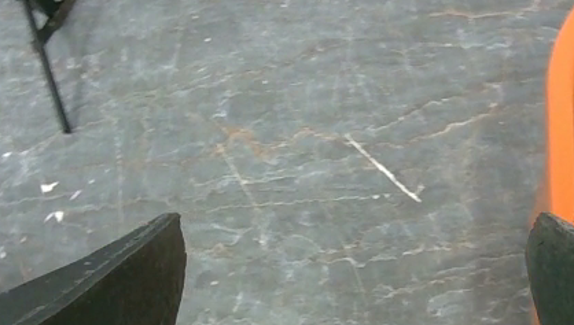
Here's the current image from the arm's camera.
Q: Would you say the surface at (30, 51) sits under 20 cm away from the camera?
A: No
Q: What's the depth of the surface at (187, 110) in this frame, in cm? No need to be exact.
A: Roughly 44 cm
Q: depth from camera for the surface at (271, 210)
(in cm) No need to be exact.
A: Roughly 39 cm
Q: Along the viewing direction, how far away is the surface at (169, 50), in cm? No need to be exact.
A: Roughly 47 cm
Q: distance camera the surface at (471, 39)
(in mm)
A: Roughly 418 mm
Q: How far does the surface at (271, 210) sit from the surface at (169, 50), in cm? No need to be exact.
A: Roughly 16 cm
